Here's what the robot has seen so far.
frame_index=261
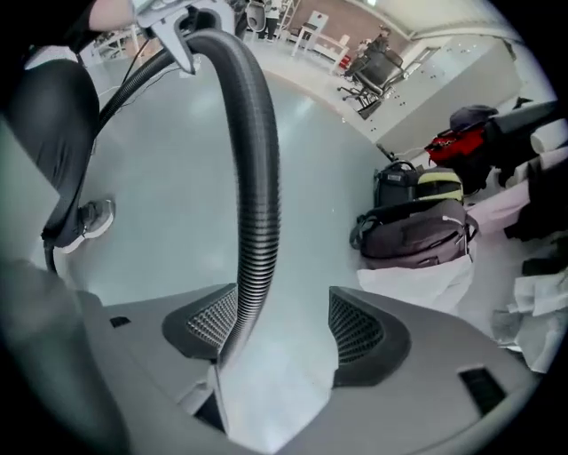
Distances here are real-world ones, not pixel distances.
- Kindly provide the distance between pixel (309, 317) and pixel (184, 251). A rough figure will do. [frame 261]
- 441 millimetres
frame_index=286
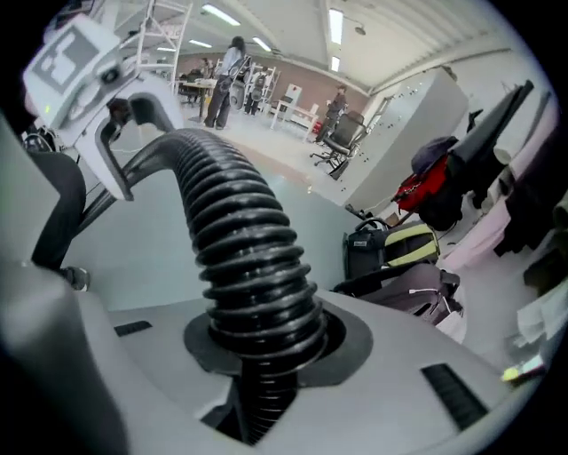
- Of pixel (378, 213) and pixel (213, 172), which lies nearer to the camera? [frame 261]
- pixel (213, 172)
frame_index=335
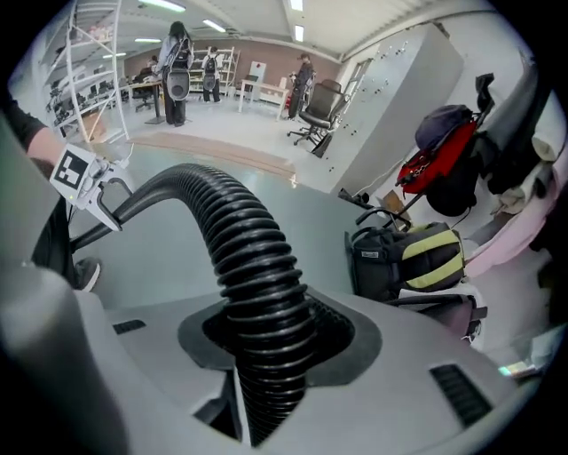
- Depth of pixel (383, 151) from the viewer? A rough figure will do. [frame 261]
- 854 millimetres
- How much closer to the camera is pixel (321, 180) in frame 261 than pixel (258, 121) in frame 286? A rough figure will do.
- 2674 millimetres
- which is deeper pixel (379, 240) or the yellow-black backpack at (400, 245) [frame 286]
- pixel (379, 240)
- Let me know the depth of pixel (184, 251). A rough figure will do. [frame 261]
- 321 millimetres
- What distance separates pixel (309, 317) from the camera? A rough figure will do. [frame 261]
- 389 millimetres
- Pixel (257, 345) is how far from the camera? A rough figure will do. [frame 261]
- 318 millimetres
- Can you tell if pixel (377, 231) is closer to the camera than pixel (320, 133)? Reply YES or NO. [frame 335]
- YES
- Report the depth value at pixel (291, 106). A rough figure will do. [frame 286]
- 2678 millimetres
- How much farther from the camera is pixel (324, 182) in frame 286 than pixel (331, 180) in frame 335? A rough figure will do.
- 624 millimetres
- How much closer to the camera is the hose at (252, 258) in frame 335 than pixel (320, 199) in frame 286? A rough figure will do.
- 900 millimetres
